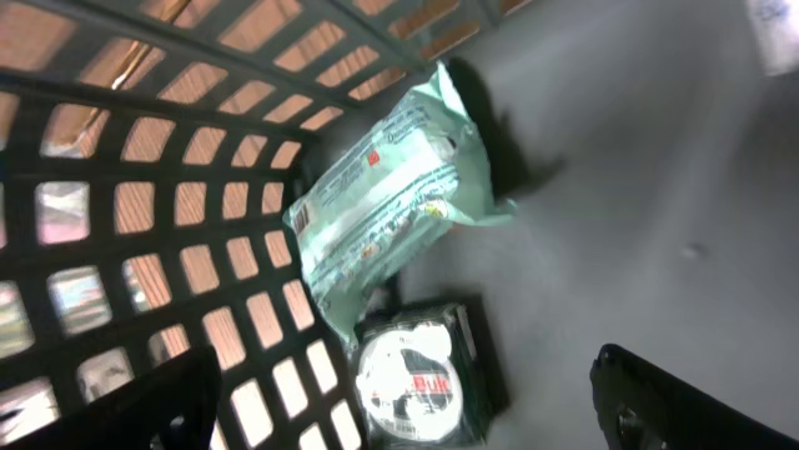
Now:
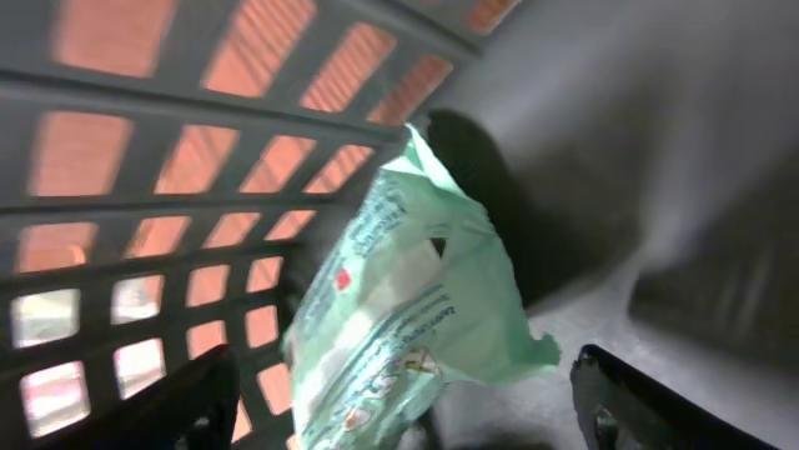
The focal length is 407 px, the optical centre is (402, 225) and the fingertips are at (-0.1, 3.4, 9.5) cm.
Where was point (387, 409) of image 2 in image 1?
[392, 247]
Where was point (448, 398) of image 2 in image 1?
[412, 266]
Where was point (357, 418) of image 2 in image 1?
[371, 250]
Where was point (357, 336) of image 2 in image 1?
[382, 195]
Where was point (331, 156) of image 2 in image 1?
[380, 71]
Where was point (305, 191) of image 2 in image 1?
[348, 94]
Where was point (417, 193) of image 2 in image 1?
[435, 109]
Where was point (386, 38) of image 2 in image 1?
[450, 2]
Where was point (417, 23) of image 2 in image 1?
out of view
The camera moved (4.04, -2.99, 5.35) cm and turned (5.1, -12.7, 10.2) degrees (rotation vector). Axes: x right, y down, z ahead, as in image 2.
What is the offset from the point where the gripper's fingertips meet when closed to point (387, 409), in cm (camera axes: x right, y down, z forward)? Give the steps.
Match in image 1: (392, 247)
Lens distortion: small
With the camera's turn undone = (392, 247) rotated by (-5.1, 12.7, -10.2) degrees = (491, 278)
Shift in y = 278 - 409 = -131 px
Pixels from centre = 278 - 225 = 53 px
Depth = (focal length * move down - pixels from centre * move ahead) / shift = (407 * (-2.99) - 53 * 5.35) / (-131) = (-1216.93 - 283.55) / (-131) = -1500.48 / (-131) = 11.5 cm
Right of the camera = (x - centre x) * depth / focal length = (387 - 402) * 11.5 / 407 = -0.4 cm
Down from the camera = (y - centre y) * depth / focal length = (409 - 225) * 11.5 / 407 = 5.2 cm
From the fingertips = (right, down, depth) - fingertips = (-0.4, 5.2, 11.5) - (-0.1, 3.4, 9.5) = (-0.3, 1.8, 2.0) cm
If I closed now, would that point be between the fingertips? no
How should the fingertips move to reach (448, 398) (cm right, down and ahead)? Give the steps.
Match in image 1: (412, 266)
Lens distortion: small
With the camera's turn undone = (412, 266) rotated by (-5.1, 12.7, -10.2) degrees = (516, 294)
Shift in y = 294 - 398 = -104 px
Pixels from centre = 294 - 225 = 69 px
Depth = (focal length * move down - pixels from centre * move ahead) / shift = (407 * (-2.99) - 69 * 5.35) / (-104) = (-1216.93 - 369.15) / (-104) = -1586.08 / (-104) = 15.3 cm
Right of the camera = (x - centre x) * depth / focal length = (448 - 402) * 15.3 / 407 = 1.7 cm
Down from the camera = (y - centre y) * depth / focal length = (398 - 225) * 15.3 / 407 = 6.5 cm
From the fingertips = (right, down, depth) - fingertips = (1.7, 6.5, 15.3) - (-0.1, 3.4, 9.5) = (1.8, 3.1, 5.8) cm
If I closed now, would that point be between the fingertips? no
